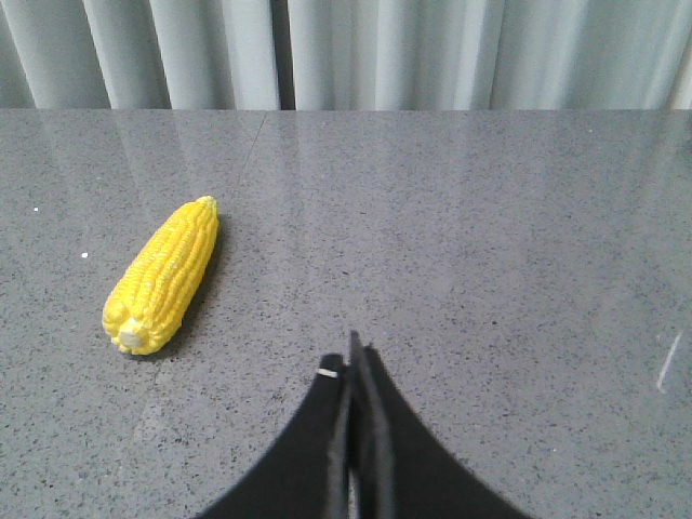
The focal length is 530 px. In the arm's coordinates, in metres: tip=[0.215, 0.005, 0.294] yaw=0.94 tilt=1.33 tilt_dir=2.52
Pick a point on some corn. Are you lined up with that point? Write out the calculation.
Corn: at (147, 303)
Going straight down, the gripper lands: below the image
Gap right in the image: about -0.140 m
Gap up in the image: about 0.191 m
Image right, in the arm's axes = (cos(yaw), sin(yaw)) = (cos(0.94), sin(0.94)) = (0.590, 0.808)
Image up, in the arm's axes = (-sin(yaw), cos(yaw)) = (-0.808, 0.590)
Move = gap right * image right + gap up * image up = -0.140 * (0.590, 0.808) + 0.191 * (-0.808, 0.590) = (-0.237, 0.000) m
Target = tip + move = (0.215, 0.005) + (-0.237, 0.000) = (-0.022, 0.005) m
Length of the move = sqrt((-0.237)^2 + 0.000^2) = 0.237 m
Lined up (within 0.02 m)? 0.237 >= 0.02, so no
